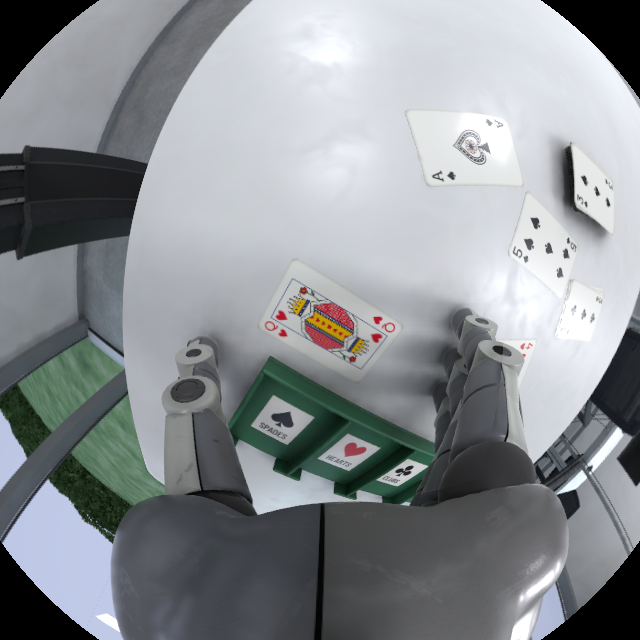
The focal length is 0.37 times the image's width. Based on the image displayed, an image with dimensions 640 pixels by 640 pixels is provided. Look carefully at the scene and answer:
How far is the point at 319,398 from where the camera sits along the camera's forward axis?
0.161m

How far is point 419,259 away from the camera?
138 mm

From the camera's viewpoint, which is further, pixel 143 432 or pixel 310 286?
pixel 143 432

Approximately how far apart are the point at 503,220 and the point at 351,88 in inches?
5.44

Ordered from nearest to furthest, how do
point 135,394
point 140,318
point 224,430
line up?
point 224,430, point 140,318, point 135,394

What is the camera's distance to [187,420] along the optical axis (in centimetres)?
7.5

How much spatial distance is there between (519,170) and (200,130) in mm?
236

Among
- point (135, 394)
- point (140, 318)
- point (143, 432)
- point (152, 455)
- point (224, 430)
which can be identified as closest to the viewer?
point (224, 430)

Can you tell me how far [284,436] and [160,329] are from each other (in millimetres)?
150

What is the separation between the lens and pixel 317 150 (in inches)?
4.68

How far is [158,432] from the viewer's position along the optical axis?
0.767ft

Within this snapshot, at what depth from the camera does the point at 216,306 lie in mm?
161

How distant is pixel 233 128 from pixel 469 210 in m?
0.169

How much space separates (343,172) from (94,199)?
60.4cm

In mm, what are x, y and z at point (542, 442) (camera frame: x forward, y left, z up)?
(197, -326, -179)

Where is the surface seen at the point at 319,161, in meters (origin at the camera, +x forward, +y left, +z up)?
(0.122, 0.000, 0.098)

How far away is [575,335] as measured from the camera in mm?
139

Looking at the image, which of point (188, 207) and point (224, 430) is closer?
point (224, 430)

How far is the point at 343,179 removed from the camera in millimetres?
125

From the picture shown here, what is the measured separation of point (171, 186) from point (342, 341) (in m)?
0.174

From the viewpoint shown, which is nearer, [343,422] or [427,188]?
[427,188]

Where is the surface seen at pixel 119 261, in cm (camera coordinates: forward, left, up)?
(111.8, 132.8, 38.8)

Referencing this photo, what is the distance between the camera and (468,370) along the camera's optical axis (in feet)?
0.307
